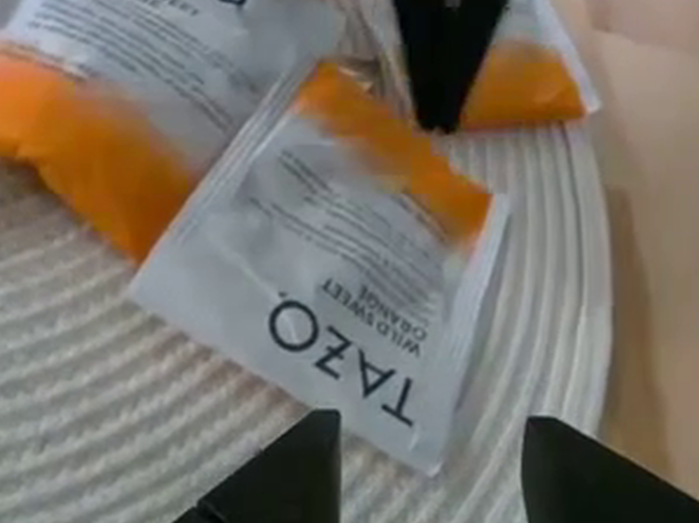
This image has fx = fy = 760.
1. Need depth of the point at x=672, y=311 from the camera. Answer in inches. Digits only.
7.9
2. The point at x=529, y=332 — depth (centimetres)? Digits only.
17.8
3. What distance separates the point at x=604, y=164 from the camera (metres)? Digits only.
0.223
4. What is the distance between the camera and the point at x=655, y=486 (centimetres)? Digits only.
7.9
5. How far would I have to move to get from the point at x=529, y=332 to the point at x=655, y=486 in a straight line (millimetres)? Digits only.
100
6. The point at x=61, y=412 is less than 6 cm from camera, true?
nope
